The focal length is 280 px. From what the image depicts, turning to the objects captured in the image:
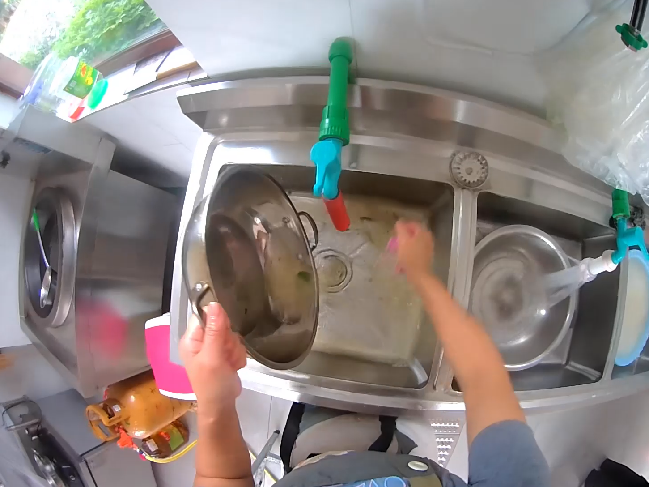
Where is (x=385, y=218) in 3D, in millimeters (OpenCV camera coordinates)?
(156, -64, 695)

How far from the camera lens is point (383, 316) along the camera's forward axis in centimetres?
66.3

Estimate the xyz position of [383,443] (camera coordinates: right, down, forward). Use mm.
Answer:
(101, 343, 373)

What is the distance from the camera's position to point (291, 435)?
48.8 cm

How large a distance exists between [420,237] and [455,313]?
0.450ft

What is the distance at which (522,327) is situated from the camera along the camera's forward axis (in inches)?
23.04

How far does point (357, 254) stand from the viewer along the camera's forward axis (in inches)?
27.57

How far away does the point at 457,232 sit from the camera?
483mm

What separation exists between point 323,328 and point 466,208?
462mm

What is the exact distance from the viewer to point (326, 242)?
28.05 inches

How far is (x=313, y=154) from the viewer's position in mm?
286

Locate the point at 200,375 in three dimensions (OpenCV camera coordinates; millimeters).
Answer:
(-122, 127, 226)

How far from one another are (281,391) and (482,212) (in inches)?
25.65

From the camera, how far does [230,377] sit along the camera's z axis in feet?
0.801

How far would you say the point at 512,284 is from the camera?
61.7 cm
